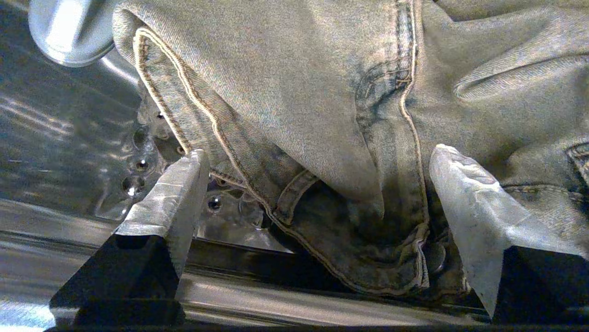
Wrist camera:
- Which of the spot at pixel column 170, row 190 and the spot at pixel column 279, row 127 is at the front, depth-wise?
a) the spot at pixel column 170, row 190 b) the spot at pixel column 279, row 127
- a
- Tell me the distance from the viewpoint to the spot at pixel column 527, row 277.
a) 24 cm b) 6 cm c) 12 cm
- b
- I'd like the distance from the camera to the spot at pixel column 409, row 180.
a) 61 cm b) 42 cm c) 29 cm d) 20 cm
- d
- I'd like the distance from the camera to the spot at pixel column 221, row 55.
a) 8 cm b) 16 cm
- b
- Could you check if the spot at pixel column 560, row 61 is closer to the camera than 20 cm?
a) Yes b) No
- a
